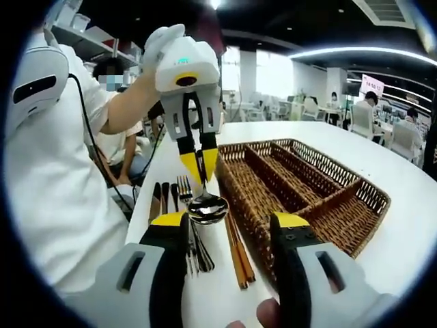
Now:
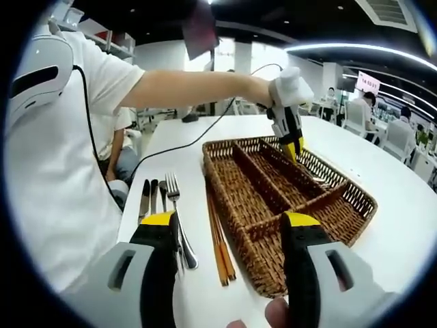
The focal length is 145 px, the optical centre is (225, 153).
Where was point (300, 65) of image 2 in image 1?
[304, 72]
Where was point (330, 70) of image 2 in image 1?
[334, 75]
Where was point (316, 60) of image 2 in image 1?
[320, 66]
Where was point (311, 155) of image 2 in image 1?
[323, 156]
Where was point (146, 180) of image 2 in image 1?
[157, 183]
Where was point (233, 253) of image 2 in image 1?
[251, 255]
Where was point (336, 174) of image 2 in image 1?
[349, 173]
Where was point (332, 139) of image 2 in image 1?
[340, 142]
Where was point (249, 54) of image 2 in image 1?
[254, 62]
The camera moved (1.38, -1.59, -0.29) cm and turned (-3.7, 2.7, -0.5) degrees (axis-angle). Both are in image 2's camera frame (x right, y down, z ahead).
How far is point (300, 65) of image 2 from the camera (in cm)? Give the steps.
In image 1: (304, 72)
Lens distortion: too large to triangulate
Depth ≈ 389.4 cm
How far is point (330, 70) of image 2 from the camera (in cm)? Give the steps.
In image 1: (334, 75)
Lens distortion: too large to triangulate
Depth ≈ 354.7 cm
